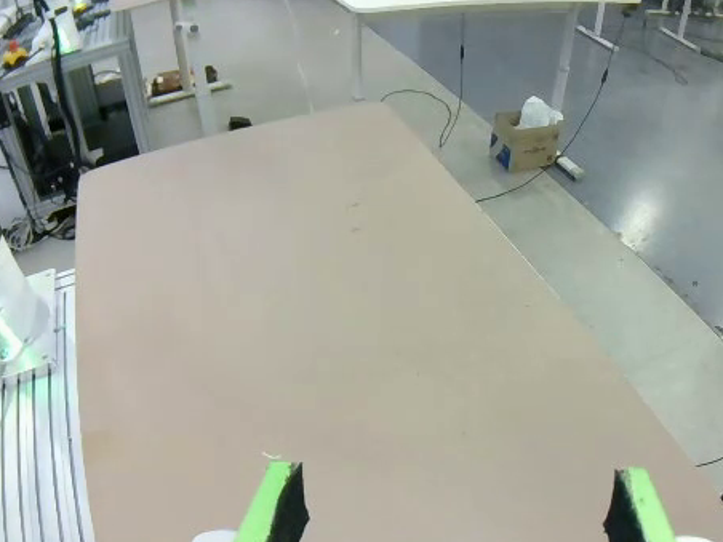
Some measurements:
If I'm looking through this camera, how far away is the table at (323, 314)?
A. 2.3 ft
B. 1.6 ft
C. 3.3 ft
Answer: A
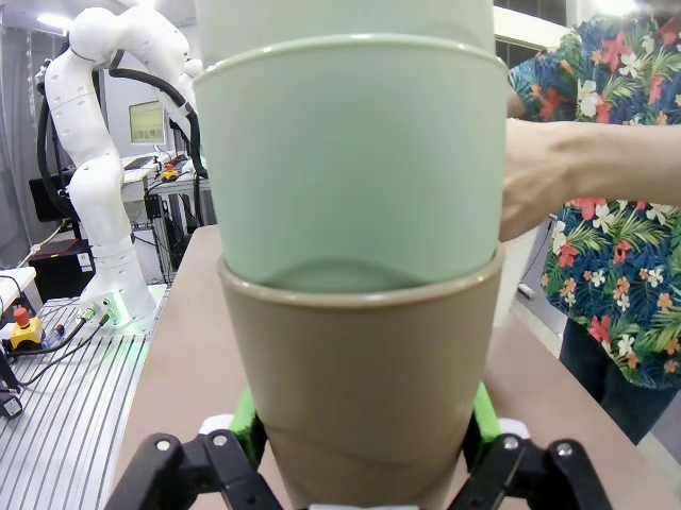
If I'm looking through this camera, how far away is the brown cup at (367, 384)?
A. 0.4 ft
B. 0.3 ft
Answer: B
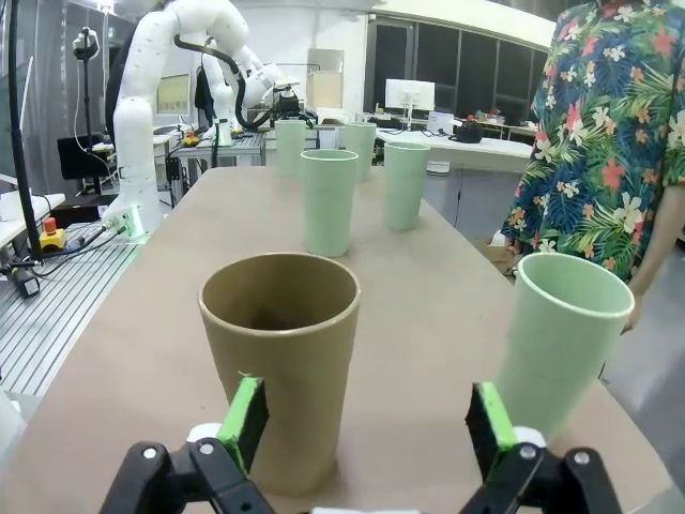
If I'm looking through this camera, how far away is the tan cup at (283, 353)?
A. 0.6 ft
B. 1.0 ft
Answer: A
